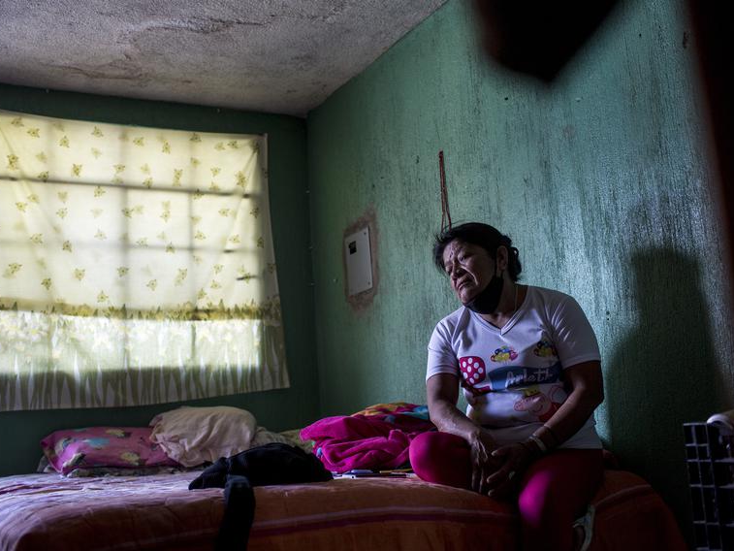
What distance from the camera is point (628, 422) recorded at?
2538mm

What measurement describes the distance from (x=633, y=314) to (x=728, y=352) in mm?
370

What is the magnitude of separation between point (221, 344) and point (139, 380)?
482mm

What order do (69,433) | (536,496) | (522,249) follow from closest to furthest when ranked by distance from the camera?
1. (536,496)
2. (522,249)
3. (69,433)

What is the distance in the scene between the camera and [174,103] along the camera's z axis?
4555mm

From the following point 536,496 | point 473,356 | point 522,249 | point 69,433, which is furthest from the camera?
point 69,433

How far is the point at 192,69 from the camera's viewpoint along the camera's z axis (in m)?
4.11

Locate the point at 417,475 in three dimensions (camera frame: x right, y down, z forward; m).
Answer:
(0.15, 0.59, 2.31)

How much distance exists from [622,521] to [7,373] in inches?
117

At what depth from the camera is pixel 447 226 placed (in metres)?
3.52

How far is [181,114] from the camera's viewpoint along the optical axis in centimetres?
455

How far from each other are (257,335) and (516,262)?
215cm

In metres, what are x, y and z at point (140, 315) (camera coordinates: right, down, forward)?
(-1.21, 0.22, 4.16)

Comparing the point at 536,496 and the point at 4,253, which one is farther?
the point at 4,253

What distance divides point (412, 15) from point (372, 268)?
127 centimetres

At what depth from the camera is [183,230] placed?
435cm

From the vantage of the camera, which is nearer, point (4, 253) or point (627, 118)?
point (627, 118)

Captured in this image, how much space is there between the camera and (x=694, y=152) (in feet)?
7.68

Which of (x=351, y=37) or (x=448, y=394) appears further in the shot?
(x=351, y=37)

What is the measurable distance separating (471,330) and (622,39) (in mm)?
1111

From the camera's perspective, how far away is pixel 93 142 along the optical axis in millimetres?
4230

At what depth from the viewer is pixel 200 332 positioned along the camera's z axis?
4282 millimetres

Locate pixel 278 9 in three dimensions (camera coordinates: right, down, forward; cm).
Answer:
(-40, -120, 352)
